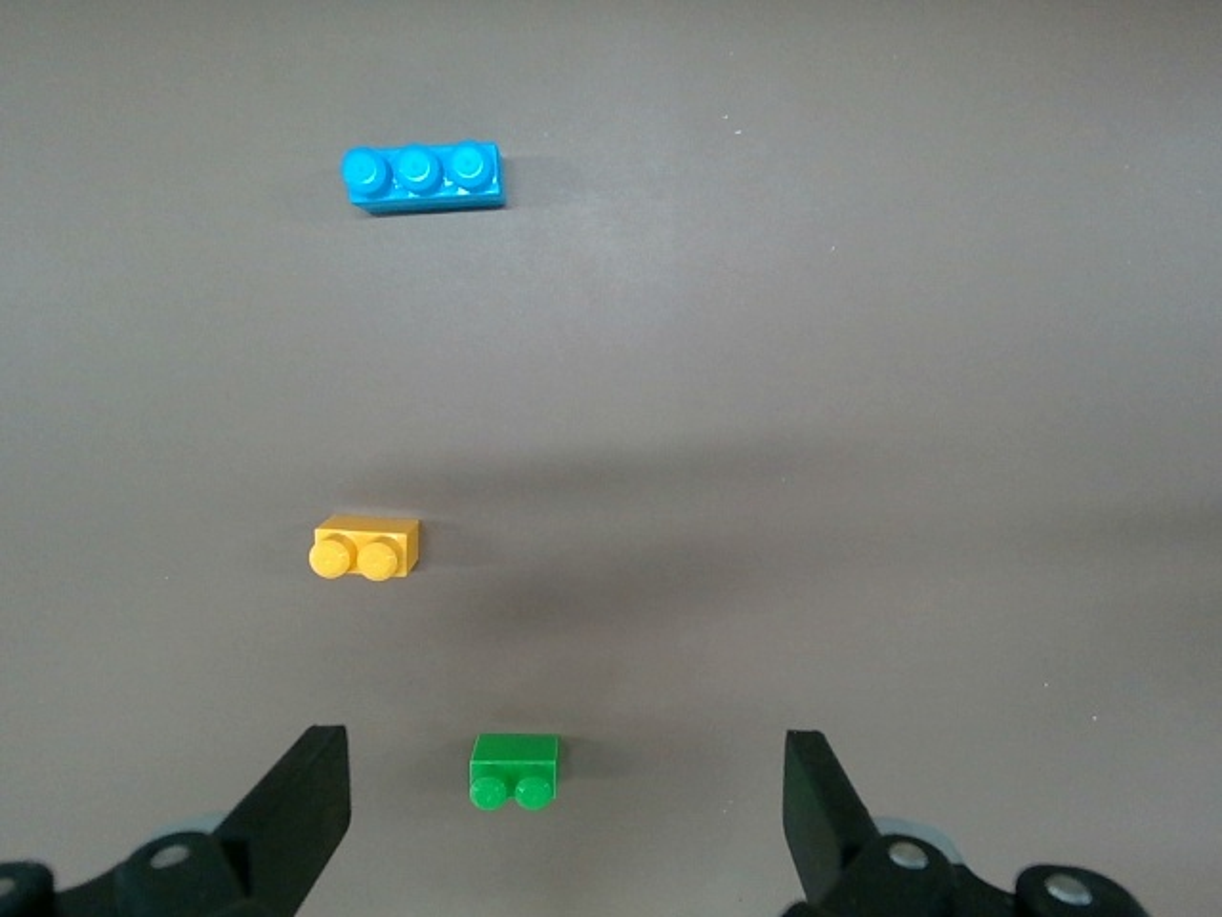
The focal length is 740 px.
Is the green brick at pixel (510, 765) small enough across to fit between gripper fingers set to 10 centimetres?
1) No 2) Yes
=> 2) Yes
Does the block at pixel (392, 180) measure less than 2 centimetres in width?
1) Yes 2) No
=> 2) No
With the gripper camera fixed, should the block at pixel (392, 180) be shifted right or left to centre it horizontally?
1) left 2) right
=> 2) right
